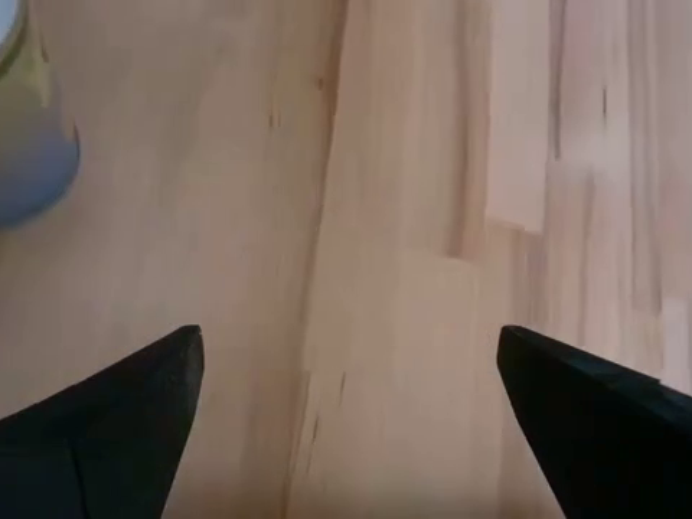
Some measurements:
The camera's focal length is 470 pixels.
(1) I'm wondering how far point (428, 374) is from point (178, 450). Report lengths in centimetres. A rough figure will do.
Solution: They're about 16 cm apart.
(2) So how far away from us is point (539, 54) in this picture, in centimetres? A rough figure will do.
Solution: The depth is 30 cm.
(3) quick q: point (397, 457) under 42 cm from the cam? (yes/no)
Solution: yes
